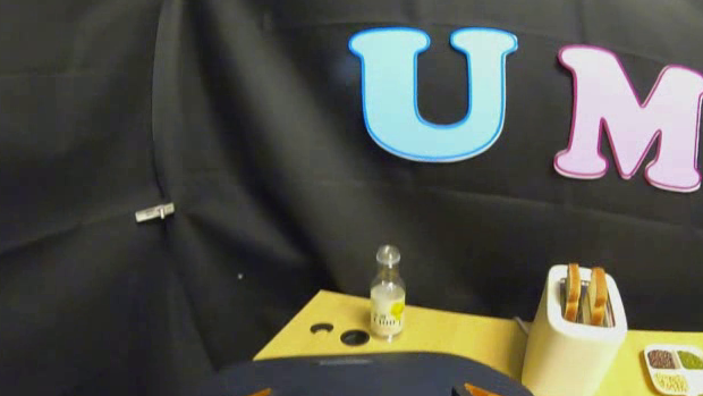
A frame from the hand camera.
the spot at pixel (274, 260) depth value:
87.0 cm
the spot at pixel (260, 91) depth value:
78.7 cm
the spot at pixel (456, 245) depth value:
71.8 cm
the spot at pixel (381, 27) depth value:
69.5 cm
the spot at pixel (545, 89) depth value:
60.8 cm
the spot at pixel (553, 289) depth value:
46.8 cm
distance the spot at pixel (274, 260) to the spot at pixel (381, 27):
66.1 cm
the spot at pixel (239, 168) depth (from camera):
85.9 cm
